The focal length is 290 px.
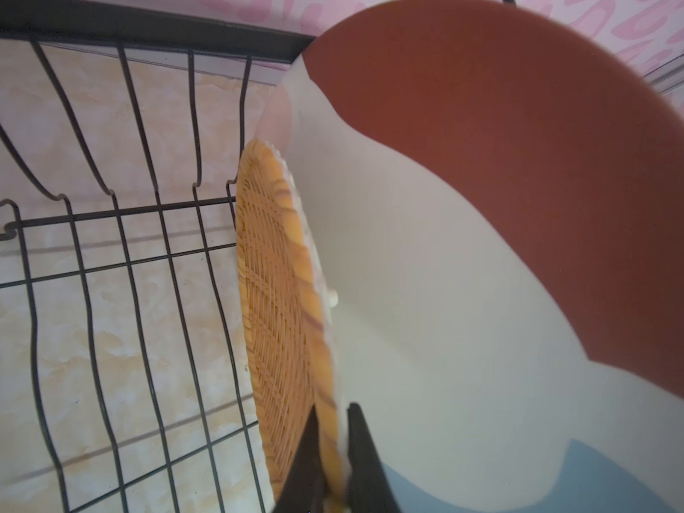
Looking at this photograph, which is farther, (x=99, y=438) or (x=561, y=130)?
(x=99, y=438)

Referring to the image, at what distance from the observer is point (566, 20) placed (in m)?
0.35

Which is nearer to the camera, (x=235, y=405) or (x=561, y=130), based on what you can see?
(x=561, y=130)

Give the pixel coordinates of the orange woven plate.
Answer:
[272,284]

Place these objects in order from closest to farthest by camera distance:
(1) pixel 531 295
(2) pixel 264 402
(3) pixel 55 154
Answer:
1. (1) pixel 531 295
2. (2) pixel 264 402
3. (3) pixel 55 154

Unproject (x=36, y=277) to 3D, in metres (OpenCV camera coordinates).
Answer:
(-0.215, 0.014, 0.194)

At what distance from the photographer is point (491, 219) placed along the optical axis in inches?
3.95

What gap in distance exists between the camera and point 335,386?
0.226 feet

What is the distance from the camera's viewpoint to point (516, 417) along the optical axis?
0.366 ft

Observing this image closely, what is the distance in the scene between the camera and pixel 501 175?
0.311 ft

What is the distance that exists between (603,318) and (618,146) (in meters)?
0.04

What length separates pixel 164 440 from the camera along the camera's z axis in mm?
208

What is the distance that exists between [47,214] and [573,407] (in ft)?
1.05

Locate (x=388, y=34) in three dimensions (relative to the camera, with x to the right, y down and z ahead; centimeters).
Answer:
(1.7, -7.8, 10.9)

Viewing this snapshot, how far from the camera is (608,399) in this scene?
0.293 feet

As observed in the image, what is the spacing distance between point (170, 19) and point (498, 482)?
8.82 inches

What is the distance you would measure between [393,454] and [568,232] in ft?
0.47

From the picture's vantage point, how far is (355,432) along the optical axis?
77mm
